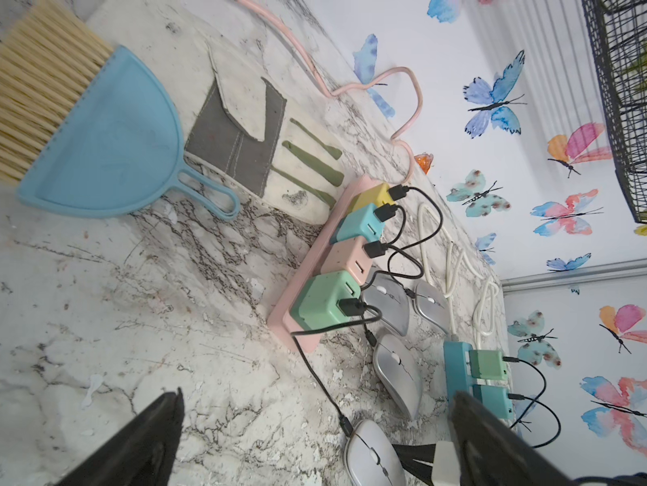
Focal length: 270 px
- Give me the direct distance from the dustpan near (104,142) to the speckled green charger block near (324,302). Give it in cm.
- I get 17.6 cm.
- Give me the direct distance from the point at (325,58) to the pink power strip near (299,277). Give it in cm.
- I get 32.7 cm.
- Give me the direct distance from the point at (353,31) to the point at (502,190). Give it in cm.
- I get 45.5 cm.
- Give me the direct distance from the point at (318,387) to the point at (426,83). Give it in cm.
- I get 49.2 cm.
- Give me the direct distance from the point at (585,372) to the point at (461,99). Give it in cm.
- I get 68.1 cm.
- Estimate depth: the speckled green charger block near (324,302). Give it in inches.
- 7.8 in or so.
